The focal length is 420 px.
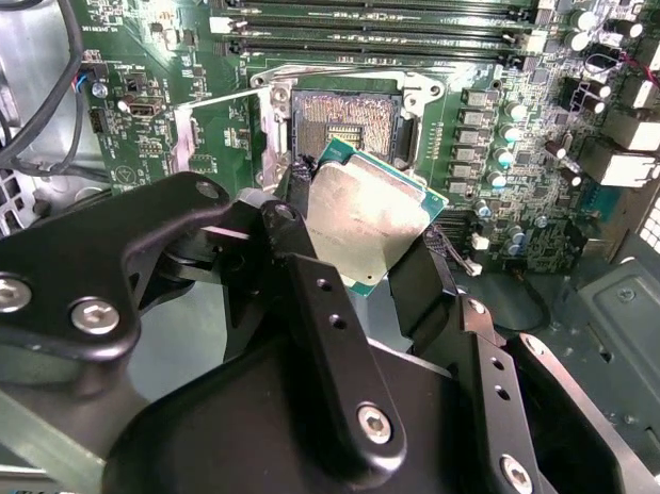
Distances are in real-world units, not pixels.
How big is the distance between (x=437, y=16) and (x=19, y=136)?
0.659 ft

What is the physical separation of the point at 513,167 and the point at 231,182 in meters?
0.169

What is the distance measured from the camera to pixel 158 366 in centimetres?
21.2

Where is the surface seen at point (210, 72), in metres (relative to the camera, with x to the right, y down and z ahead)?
(-0.063, -0.092, 0.221)

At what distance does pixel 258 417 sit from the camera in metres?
0.064

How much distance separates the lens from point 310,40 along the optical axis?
20.9cm

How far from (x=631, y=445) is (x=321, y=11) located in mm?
243

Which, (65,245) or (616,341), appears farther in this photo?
(616,341)

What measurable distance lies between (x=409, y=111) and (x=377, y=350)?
171 mm

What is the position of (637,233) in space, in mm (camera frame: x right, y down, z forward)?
(169, -7, 229)

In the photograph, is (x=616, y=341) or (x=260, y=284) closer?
(x=260, y=284)

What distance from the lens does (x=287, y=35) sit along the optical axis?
0.684ft

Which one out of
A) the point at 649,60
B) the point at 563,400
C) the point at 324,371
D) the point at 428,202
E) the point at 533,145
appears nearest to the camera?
the point at 324,371

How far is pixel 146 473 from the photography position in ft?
0.171

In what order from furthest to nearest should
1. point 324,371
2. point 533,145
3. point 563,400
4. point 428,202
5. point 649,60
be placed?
point 533,145 → point 649,60 → point 428,202 → point 563,400 → point 324,371

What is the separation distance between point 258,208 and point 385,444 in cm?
7.6

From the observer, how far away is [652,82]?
20.4 cm

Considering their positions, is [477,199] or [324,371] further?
[477,199]

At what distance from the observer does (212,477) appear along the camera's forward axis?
54mm

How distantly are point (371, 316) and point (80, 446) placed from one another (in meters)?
0.205

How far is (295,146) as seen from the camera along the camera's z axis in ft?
0.785

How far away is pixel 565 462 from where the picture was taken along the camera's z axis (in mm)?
90

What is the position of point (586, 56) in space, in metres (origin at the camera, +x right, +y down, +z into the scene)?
(0.132, -0.098, 0.213)
